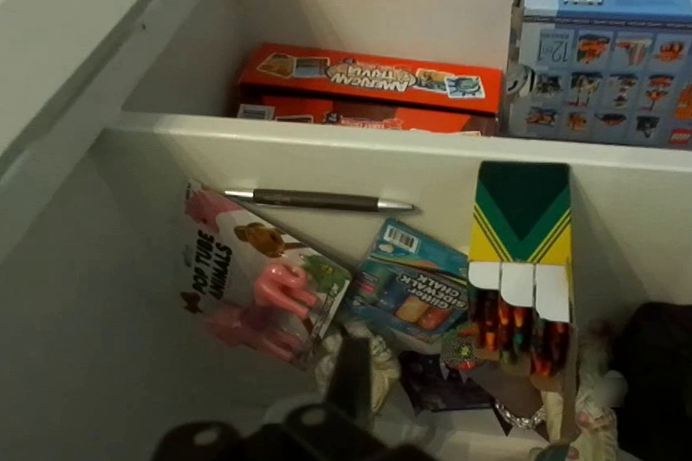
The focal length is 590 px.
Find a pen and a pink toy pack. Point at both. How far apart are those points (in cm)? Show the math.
Pen: pixel (322, 200), depth ≈ 41.8 cm
Pink toy pack: pixel (259, 277), depth ≈ 48.2 cm
Offset across the image ≈ 8.1 cm
Depth offset = 48.2 - 41.8 = 6.4 cm
Distance = √(offset across the image² + depth offset²) = √(8.1² + 6.4²) = 10.3 cm
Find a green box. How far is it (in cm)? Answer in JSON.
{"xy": [522, 215], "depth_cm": 34.6}
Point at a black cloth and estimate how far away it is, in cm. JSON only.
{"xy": [674, 373], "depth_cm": 43.8}
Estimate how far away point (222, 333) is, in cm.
51.5
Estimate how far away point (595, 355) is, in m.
0.490
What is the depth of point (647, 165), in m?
0.368
